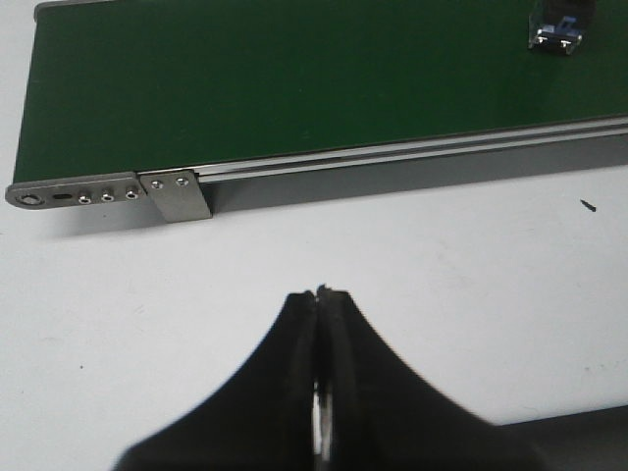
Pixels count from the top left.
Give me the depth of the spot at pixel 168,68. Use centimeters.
Close to 34.3 centimeters.
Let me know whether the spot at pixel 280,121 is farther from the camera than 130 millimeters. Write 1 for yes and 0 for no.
1
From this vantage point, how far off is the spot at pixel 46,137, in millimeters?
Roughly 316 millimeters from the viewpoint.
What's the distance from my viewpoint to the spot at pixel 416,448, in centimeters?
Its depth is about 5.3 centimeters.
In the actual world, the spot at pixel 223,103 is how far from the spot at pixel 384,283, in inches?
About 6.7 inches.
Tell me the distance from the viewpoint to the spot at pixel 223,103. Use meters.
That's 0.330 meters.
